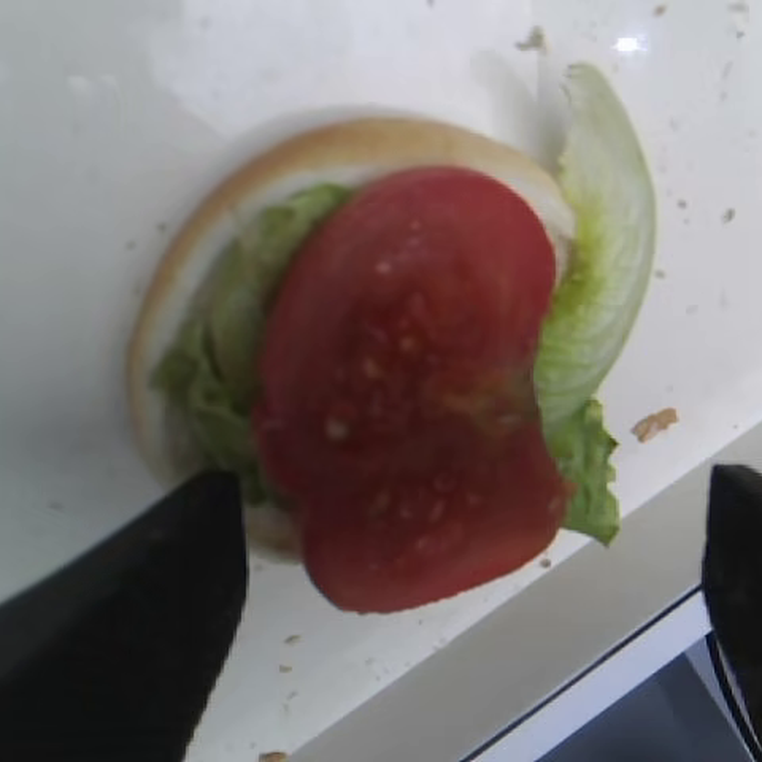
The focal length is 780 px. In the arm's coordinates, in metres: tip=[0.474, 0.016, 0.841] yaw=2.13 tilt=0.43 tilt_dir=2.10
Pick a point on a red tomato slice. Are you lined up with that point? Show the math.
Red tomato slice: pixel (397, 405)
Going straight down, the gripper lands at: (424, 457)
Gap right in the picture ≈ -0.005 m
Gap up in the picture ≈ 0.011 m
Picture right, in the arm's axes = (cos(yaw), sin(yaw)) = (cos(2.13), sin(2.13)) = (-0.531, 0.848)
Picture up, in the arm's axes = (-sin(yaw), cos(yaw)) = (-0.848, -0.531)
Move = gap right · picture right + gap up · picture up = -0.005 · (-0.531, 0.848) + 0.011 · (-0.848, -0.531) = (-0.007, -0.010) m
Target = tip + move = (0.474, 0.016) + (-0.007, -0.010) = (0.467, 0.006) m
Distance to move = √((-0.007)² + (-0.010)²) = 0.012 m
Lined up (within 0.02 m)? 0.012 < 0.02, so yes
